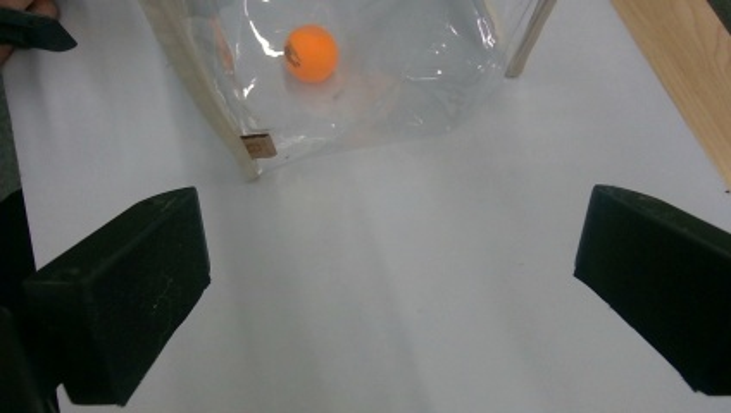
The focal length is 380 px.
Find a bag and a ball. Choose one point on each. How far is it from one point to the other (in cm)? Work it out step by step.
Bag: pixel (397, 78), depth ≈ 29.8 cm
Ball: pixel (311, 54), depth ≈ 28.0 cm
Difference across the image ≈ 6.7 cm
Depth difference = 29.8 − 28.0 = 1.8 cm
Straight-line distance = √(difference across the image² + depth difference²) = √(6.7² + 1.8²) = 6.9 cm
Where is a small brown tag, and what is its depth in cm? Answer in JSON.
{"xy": [259, 147], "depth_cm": 23.9}
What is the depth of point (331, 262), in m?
0.27
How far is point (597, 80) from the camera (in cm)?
29.7
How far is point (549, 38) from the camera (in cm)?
30.6
